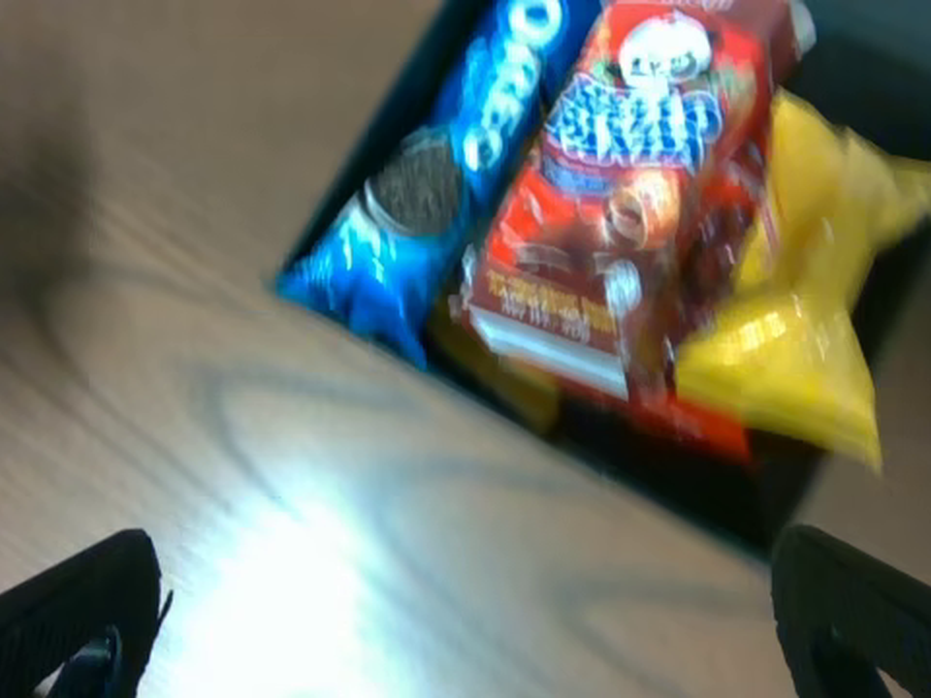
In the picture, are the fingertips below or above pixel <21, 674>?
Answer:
Above
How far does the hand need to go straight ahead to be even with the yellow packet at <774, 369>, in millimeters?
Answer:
Approximately 93 millimeters
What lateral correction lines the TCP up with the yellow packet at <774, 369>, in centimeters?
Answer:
9.3 centimeters to the right
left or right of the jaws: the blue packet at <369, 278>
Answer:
Left
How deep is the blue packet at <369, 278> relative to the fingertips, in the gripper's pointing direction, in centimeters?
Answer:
Approximately 12.7 centimeters
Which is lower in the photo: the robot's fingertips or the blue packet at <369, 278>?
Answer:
The robot's fingertips
